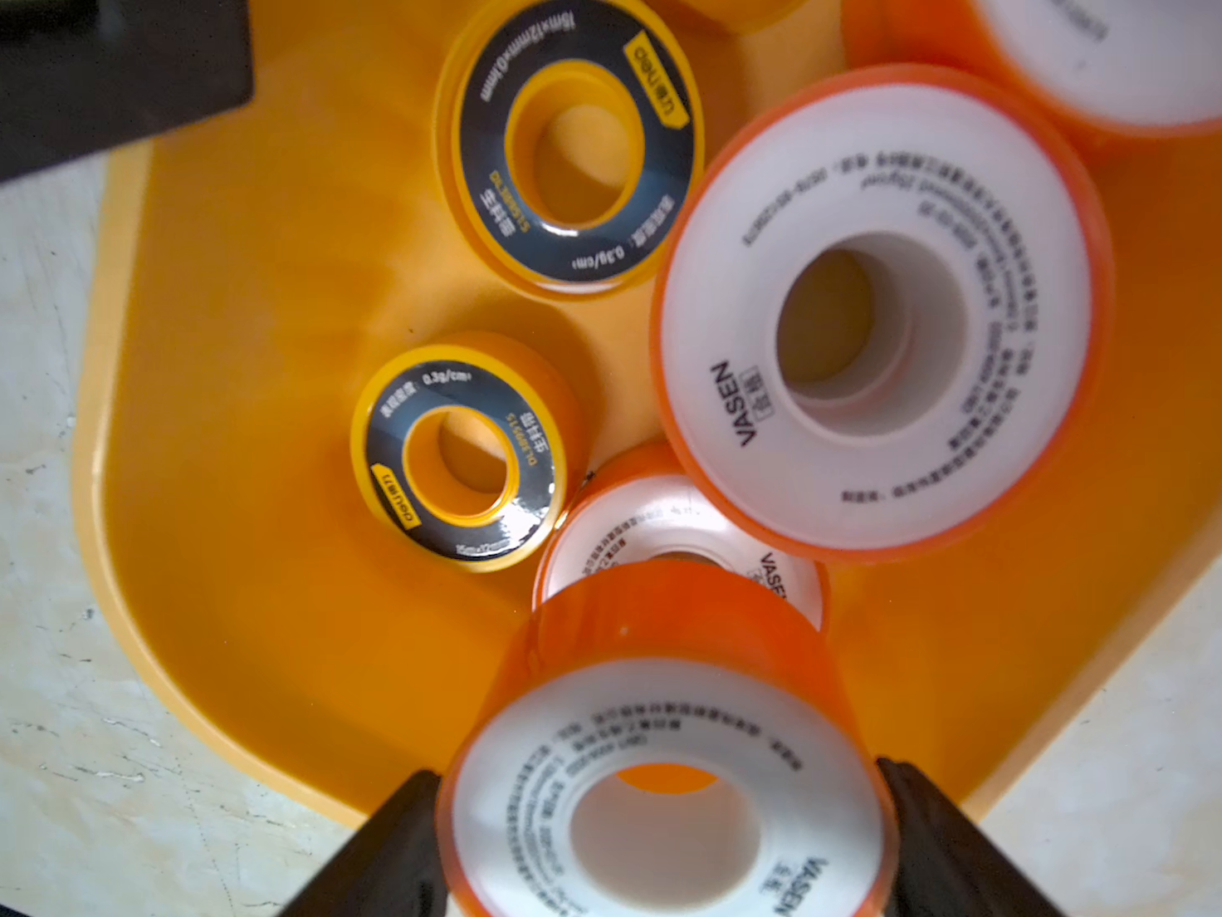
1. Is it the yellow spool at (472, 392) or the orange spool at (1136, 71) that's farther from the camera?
The yellow spool.
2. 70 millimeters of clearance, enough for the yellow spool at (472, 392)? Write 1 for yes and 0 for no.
1
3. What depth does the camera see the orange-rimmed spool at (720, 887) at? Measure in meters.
0.084 meters.
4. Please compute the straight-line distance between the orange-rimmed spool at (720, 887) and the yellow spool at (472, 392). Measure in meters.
0.105 meters.
